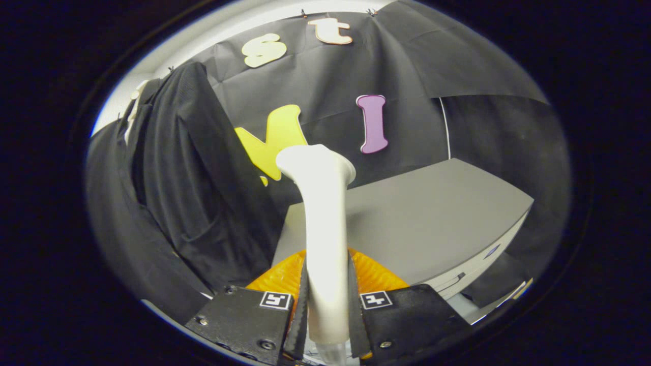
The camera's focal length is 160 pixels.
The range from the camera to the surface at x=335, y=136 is 25.3in.
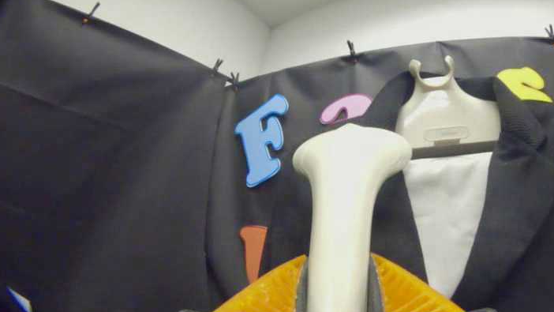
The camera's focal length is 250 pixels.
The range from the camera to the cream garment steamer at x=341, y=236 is 4.7in.
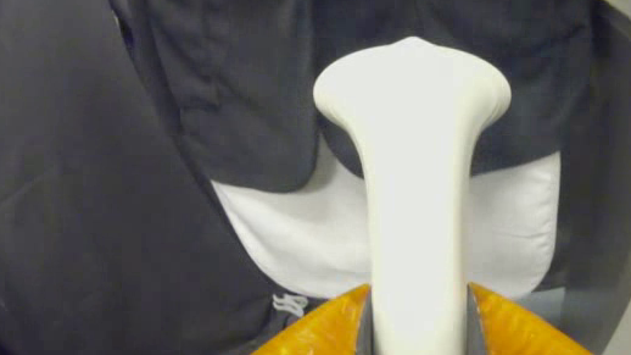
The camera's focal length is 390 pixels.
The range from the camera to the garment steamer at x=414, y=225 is 5.2in.
